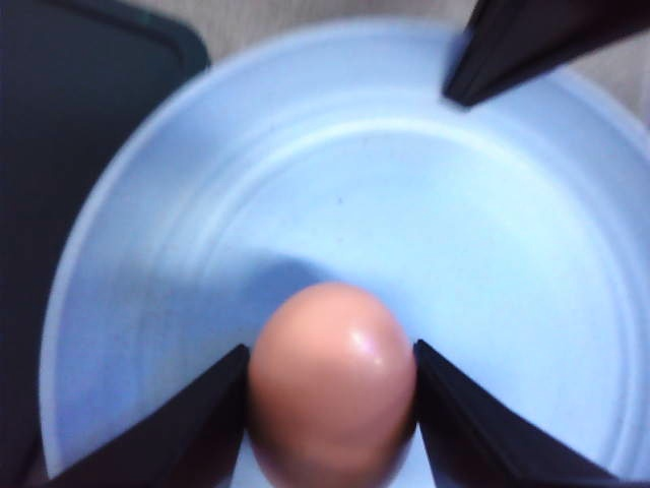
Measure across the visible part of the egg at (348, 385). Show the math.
Real span: about 3.9 cm
Endpoints: (248, 385), (415, 385)
Apparent span = 415 - 248 = 167 px
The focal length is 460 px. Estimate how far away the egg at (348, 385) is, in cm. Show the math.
Distance from the camera = focal length * real span / apparent span = 460 * 3.9 / 167 = 10.7 cm
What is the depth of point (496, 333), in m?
0.167
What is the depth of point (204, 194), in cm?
15.6
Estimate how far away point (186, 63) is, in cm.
22.8
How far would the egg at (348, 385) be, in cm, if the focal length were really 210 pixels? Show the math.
Distance from the camera = focal length * real span / apparent span = 210 * 3.9 / 167 = 4.9 cm
